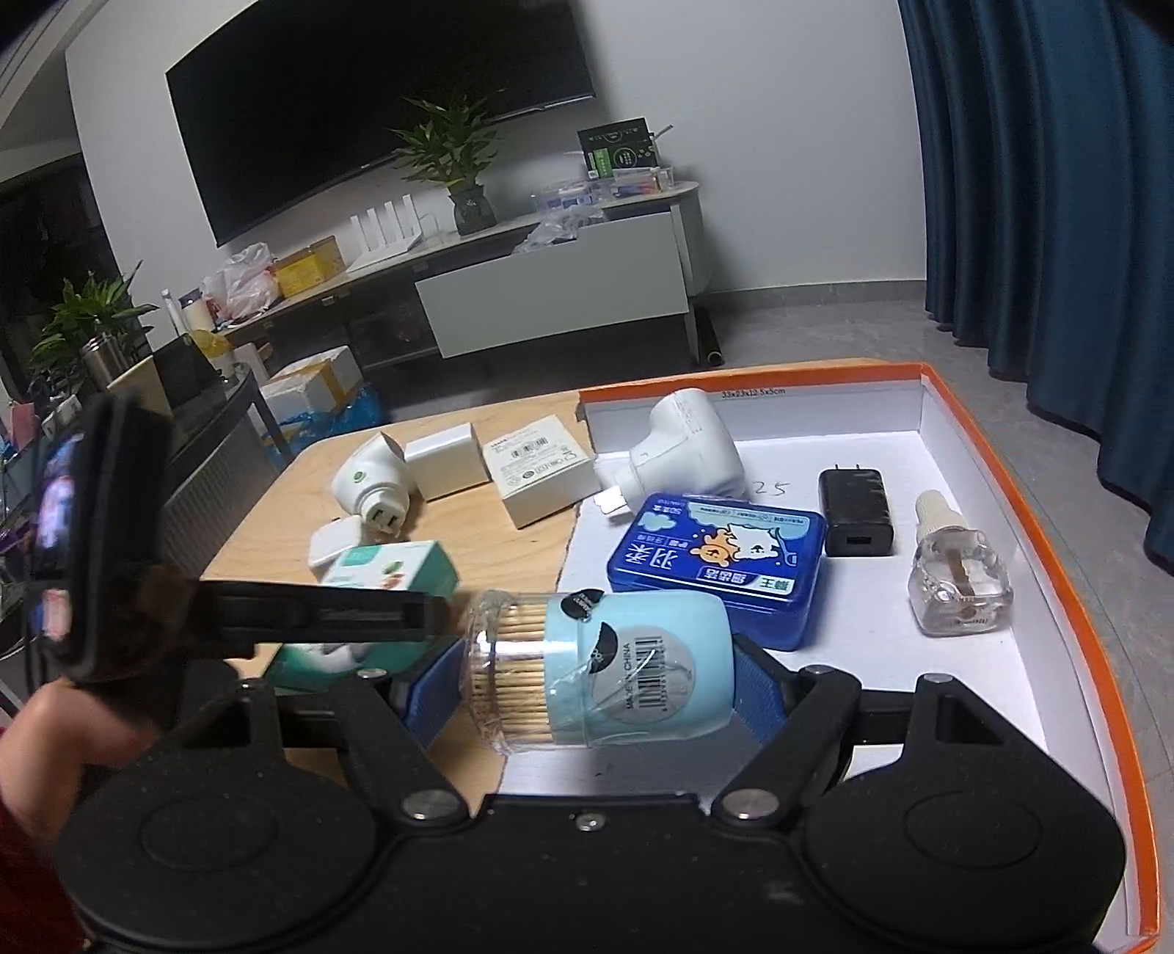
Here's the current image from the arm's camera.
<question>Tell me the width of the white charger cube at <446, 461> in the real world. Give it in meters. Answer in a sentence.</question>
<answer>The physical width of the white charger cube at <446, 461> comes out to 0.051 m.</answer>
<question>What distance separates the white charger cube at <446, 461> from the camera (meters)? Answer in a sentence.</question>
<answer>From the viewpoint of this photo, the white charger cube at <446, 461> is 0.366 m away.</answer>
